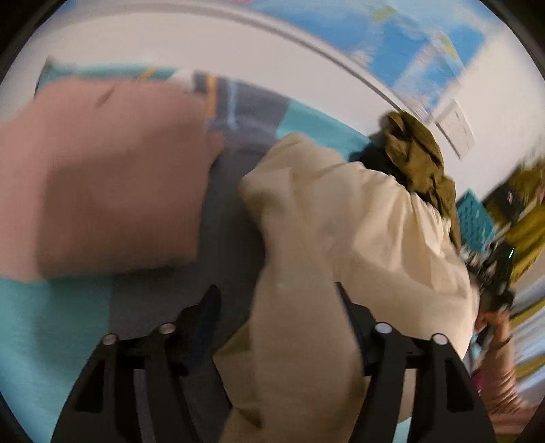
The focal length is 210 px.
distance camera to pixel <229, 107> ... 24.9 cm
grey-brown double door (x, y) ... No grey-brown double door visible
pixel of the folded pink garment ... <102, 191>
